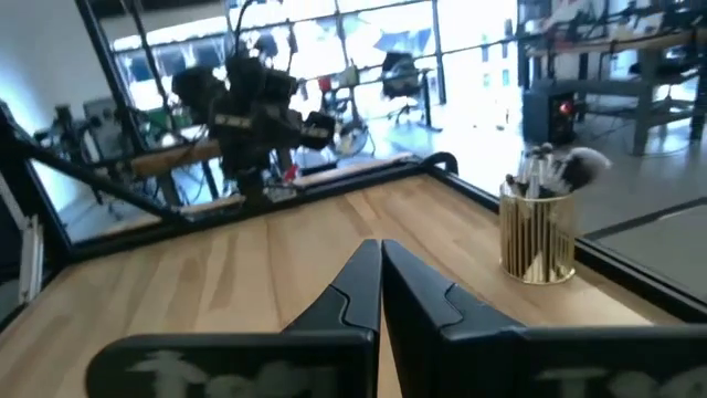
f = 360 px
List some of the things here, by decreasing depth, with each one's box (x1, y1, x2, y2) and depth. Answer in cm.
1. black office chair: [382, 52, 423, 124]; 470.8 cm
2. black office chair: [629, 45, 699, 107]; 292.9 cm
3. wooden workbench: [527, 29, 707, 57]; 257.0 cm
4. wooden workbench: [130, 138, 221, 178]; 157.2 cm
5. wooden workbench: [0, 176, 676, 398]; 51.3 cm
6. makeup brush: [540, 143, 553, 165]; 41.2 cm
7. makeup brush: [526, 146, 542, 199]; 38.8 cm
8. gold metal cup: [499, 184, 576, 285]; 37.9 cm
9. makeup brush: [545, 147, 611, 195]; 35.0 cm

